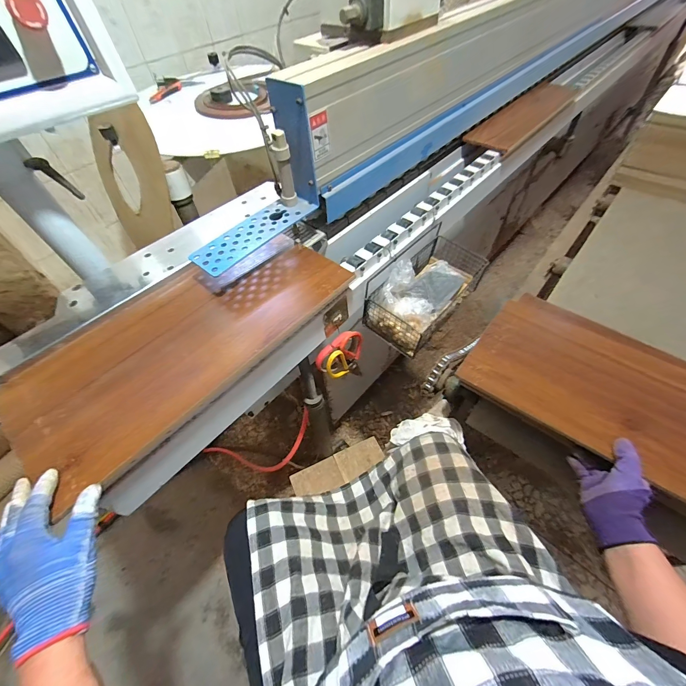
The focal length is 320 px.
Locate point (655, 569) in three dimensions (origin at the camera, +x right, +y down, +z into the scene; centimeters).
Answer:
(37.2, 27.0, 38.7)

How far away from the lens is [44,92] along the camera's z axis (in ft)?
1.452

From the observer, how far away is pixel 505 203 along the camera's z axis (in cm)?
153.3

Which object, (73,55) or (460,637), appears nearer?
(460,637)

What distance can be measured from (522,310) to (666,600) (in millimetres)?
479

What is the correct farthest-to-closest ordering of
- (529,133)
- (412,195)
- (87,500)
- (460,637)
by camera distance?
(529,133)
(412,195)
(87,500)
(460,637)

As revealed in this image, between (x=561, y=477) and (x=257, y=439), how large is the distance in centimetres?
110.1

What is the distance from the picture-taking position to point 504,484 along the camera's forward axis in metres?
1.291

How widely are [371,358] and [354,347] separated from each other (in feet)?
1.841

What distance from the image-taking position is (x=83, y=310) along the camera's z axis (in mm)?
542

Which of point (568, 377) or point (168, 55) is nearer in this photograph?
point (568, 377)

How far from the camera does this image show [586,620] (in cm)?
23.7

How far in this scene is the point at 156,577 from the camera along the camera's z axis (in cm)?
118.9

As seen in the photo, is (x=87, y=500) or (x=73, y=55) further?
(x=73, y=55)

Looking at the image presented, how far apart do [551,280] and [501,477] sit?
0.801m

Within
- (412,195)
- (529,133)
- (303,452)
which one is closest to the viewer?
(412,195)

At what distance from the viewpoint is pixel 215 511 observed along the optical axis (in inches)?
45.71

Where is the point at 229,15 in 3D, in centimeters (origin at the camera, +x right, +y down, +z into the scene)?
(-62.4, -180.3, 178.5)

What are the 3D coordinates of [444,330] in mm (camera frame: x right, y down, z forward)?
(506, -64, 1613)

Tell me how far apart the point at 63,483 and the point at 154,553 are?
44.87 inches

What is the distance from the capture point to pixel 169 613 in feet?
3.710

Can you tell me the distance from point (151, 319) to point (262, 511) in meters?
0.380

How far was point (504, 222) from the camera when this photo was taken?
5.490 feet
